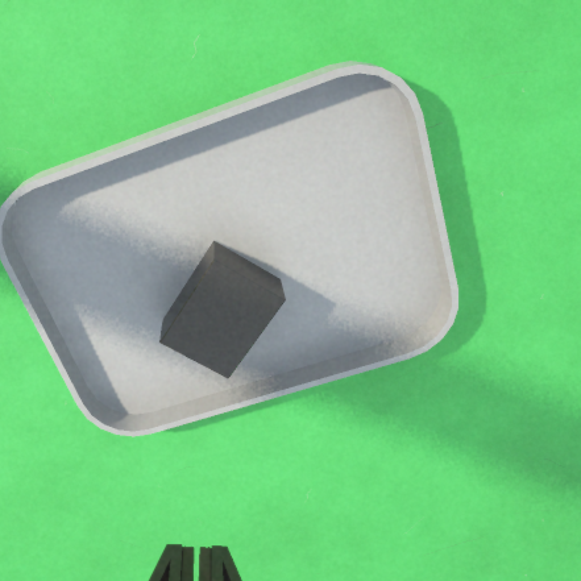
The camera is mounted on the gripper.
Input: Camera distance of the tray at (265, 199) (m)? Just the number.
Output: 0.293
Input: How far should I advance the hand so its fingertips are level with the block (m)? Just the number.
Output: 0.192
Input: how to center the jaws on the tray? left or right, up or down, how much
Report lengths in m. Just the number. Use signs: + is right and up.
Output: [0.027, 0.010]
Input: I need to line up with the block. How far sideways (m)? Just the number. Count right as positive.
Output: 0.007
Input: Aligning with the point at (452, 55). Lateral correction? Vertical correction (m)? Just the number. Use signs: + is right and up.
Output: [0.103, 0.071]
